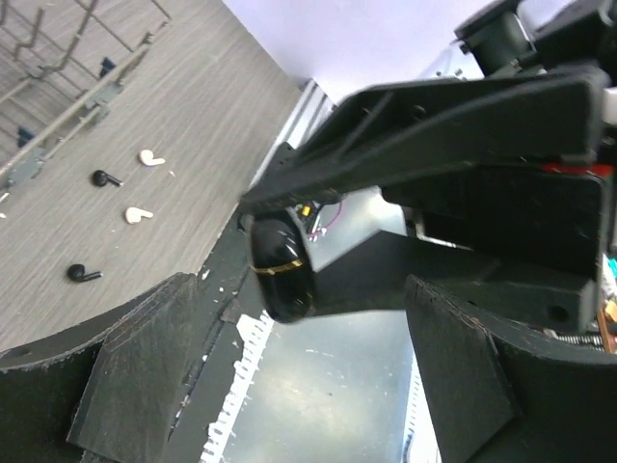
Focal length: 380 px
1. What is the forward (approach-axis) distance from the jaw tips to the black earbud near (75, 272)? (in millimetres)
~125 mm
2. Sideways, where's the black earbud near (75, 272) compared to the fingertips? (in millimetres)
223 mm left
